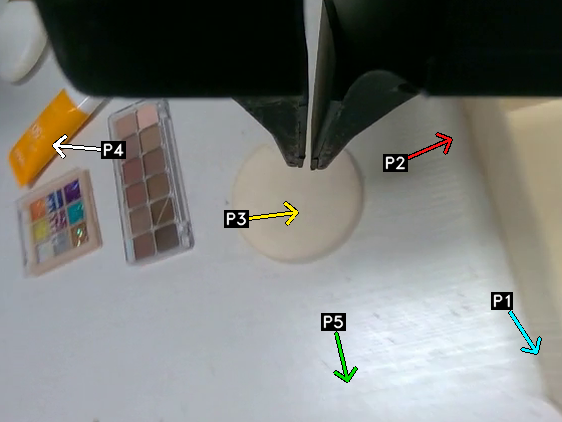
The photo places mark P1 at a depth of 20.3 centimetres.
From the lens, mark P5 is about 23.6 centimetres away.
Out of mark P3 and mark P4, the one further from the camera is mark P4.
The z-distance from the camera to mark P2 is 24.3 centimetres.
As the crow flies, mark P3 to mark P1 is 15.8 centimetres.
